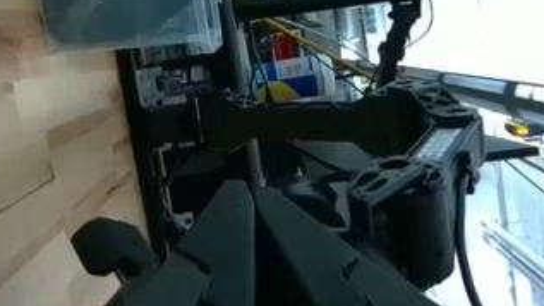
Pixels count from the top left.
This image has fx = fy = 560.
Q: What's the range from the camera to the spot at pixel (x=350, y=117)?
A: 633 mm
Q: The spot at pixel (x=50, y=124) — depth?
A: 457 mm
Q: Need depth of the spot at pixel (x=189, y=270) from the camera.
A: 71 mm
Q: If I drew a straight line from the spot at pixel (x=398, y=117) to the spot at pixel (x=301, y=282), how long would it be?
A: 540 mm
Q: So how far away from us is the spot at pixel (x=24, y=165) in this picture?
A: 396 mm
